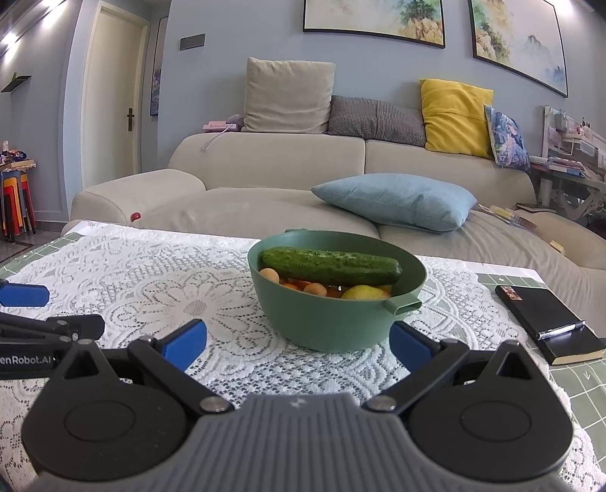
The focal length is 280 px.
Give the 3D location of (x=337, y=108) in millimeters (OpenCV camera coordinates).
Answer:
(195, -732, 1279)

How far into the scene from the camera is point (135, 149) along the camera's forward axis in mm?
2591

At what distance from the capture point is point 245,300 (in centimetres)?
37.1

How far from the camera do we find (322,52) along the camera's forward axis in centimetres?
123.9

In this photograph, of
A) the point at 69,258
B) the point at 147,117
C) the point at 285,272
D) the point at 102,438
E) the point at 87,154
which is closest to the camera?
the point at 102,438

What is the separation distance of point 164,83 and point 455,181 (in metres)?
1.757

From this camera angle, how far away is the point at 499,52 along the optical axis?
1.013m

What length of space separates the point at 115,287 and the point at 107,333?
118 millimetres

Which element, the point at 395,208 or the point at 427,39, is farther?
the point at 427,39

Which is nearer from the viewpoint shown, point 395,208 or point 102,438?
point 102,438

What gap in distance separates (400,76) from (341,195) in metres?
0.977

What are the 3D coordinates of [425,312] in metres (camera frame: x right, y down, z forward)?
(0.175, 0.079, 0.359)

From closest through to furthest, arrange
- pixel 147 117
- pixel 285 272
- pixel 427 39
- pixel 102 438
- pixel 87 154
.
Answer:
1. pixel 102 438
2. pixel 285 272
3. pixel 427 39
4. pixel 87 154
5. pixel 147 117

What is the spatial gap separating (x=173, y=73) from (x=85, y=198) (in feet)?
3.640

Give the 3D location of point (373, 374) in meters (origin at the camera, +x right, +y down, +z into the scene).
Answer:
(0.072, 0.116, 0.252)

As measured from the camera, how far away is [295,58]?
4.166 ft

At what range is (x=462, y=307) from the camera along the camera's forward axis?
1.207 ft

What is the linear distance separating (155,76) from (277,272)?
10.073 feet

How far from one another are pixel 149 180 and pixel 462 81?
1661 mm

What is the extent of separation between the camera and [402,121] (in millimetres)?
1216

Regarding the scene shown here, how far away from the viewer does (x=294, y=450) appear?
3.9 centimetres

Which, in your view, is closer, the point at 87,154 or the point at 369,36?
the point at 369,36

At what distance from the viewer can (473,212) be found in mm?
919
